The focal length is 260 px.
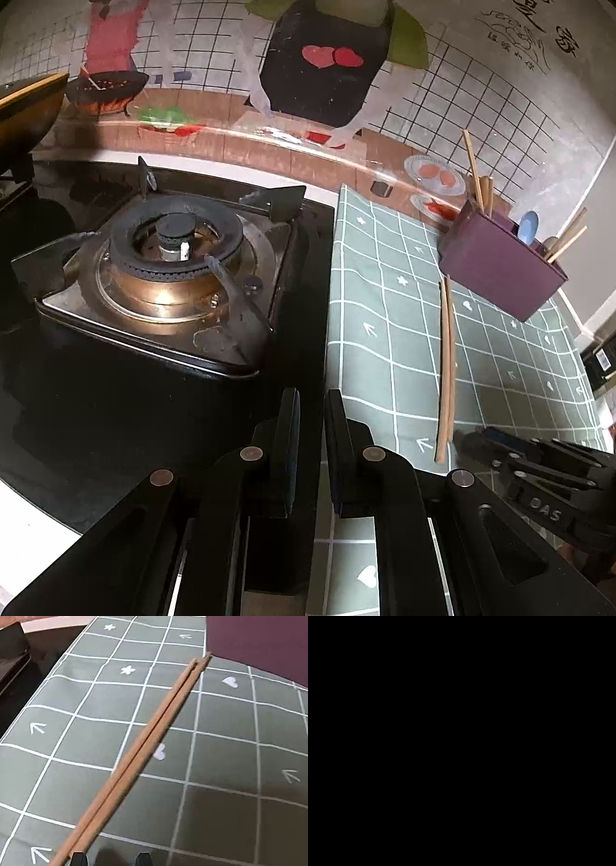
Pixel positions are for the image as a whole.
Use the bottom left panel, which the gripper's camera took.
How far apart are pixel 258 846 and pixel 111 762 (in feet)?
0.367

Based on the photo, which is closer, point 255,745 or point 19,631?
point 255,745

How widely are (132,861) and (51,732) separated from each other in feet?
0.399

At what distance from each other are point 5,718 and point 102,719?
3.77 inches

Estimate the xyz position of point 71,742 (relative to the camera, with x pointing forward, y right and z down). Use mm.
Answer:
(190, -63, 0)

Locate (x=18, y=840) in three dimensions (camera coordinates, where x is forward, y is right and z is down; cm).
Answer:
(13.6, -8.4, 6.0)

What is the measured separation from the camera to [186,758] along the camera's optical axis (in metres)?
0.178

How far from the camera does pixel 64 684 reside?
23.6 centimetres

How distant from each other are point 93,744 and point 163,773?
0.058m

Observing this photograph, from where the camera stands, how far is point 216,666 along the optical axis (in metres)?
0.255

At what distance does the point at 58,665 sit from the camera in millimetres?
261

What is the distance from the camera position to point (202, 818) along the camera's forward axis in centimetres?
14.7

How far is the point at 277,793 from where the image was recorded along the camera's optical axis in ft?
0.517

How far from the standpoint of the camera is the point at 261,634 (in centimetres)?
22.9

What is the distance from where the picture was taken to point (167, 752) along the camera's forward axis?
0.182 metres

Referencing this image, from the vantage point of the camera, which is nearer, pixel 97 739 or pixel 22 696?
pixel 97 739

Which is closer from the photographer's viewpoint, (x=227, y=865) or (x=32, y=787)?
(x=227, y=865)
